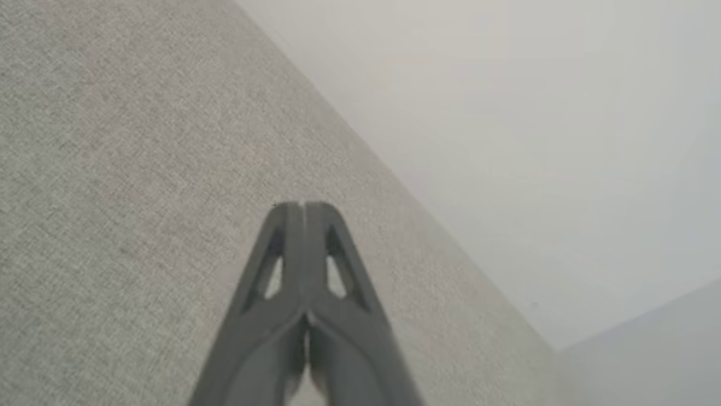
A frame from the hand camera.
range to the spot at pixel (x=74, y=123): 243 mm
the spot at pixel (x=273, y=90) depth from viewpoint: 402 mm
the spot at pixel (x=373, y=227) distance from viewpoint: 402 mm
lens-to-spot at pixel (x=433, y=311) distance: 406 mm
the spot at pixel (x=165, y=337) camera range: 227 mm
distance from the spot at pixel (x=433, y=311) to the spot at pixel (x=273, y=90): 183 mm
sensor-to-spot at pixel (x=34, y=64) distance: 242 mm
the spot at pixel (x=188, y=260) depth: 253 mm
